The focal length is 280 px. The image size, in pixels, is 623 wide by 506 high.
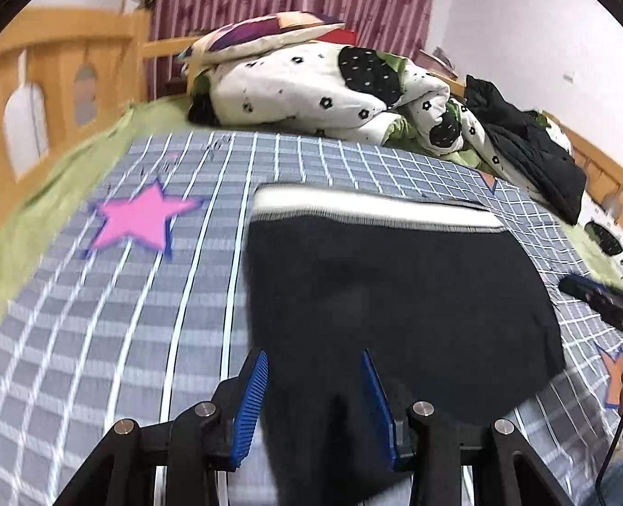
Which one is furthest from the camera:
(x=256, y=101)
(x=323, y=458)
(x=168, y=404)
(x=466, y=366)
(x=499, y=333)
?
(x=256, y=101)

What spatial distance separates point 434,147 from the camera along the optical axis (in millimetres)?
670

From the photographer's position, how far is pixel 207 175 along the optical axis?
403 millimetres

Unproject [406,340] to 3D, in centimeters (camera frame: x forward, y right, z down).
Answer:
(19.0, 7.0, 6.3)

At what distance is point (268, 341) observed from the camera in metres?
0.185

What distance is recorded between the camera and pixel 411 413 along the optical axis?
0.227ft

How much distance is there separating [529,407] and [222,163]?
0.531 meters

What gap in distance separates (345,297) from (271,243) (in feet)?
0.268

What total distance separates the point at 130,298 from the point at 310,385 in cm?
17.9

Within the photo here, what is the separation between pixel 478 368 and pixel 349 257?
14.2 centimetres

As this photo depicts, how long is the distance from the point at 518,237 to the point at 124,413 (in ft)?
2.114

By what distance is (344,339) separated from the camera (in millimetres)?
187

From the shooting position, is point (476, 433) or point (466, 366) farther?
point (466, 366)

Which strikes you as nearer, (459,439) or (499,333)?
(459,439)

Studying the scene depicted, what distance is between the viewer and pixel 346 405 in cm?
15.3

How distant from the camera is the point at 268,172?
429 millimetres

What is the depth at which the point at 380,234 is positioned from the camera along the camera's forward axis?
0.862ft

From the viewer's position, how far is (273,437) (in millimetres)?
142

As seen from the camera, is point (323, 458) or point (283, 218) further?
point (283, 218)

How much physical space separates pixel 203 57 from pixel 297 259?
64.2 centimetres

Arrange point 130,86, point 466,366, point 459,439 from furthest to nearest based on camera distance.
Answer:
point 130,86, point 466,366, point 459,439

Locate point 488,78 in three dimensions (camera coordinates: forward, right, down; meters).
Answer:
(1.468, 1.287, -1.346)

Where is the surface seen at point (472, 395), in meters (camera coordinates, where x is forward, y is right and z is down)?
(0.160, 0.118, 0.100)
